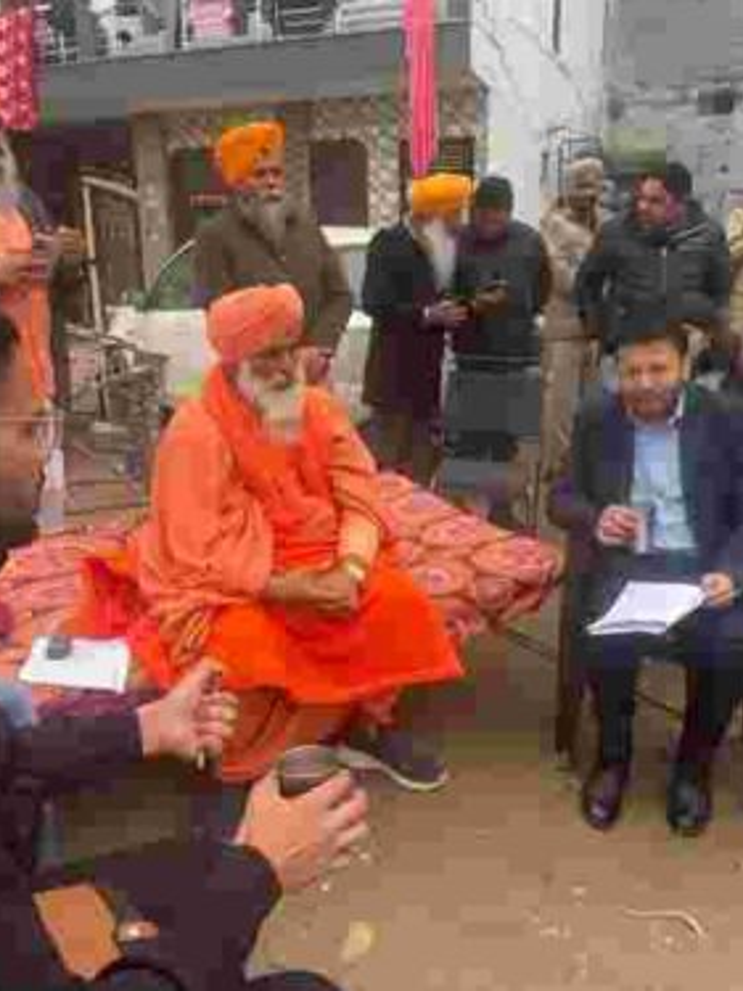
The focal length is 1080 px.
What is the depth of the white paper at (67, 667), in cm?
263.9
